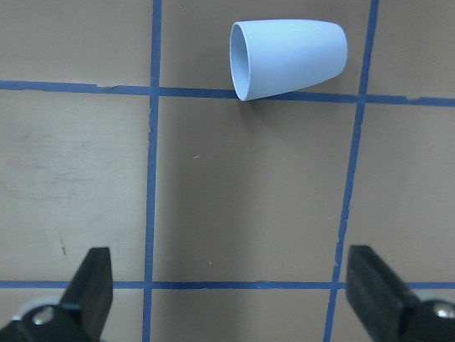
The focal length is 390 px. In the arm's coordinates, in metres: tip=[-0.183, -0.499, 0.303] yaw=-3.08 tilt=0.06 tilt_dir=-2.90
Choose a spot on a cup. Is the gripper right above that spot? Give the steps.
Cup: pixel (280, 56)
Where the gripper would land: (201, 141)
Offset right in the picture ≈ 0.074 m
Offset up in the picture ≈ 0.090 m
Picture right, in the arm's axes = (cos(yaw), sin(yaw)) = (cos(-3.08), sin(-3.08)) = (-0.998, -0.062)
Picture up, in the arm's axes = (-sin(yaw), cos(yaw)) = (0.062, -0.998)
Move = offset right * picture right + offset up * picture up = 0.074 * (-0.998, -0.062) + 0.090 * (0.062, -0.998) = (-0.068, -0.094) m
Goal = tip + move = (-0.183, -0.499) + (-0.068, -0.094) = (-0.251, -0.593) m
Distance to move = sqrt((-0.068)^2 + (-0.094)^2) = 0.116 m
Lined up (within 0.02 m)? 0.116 >= 0.02, so no
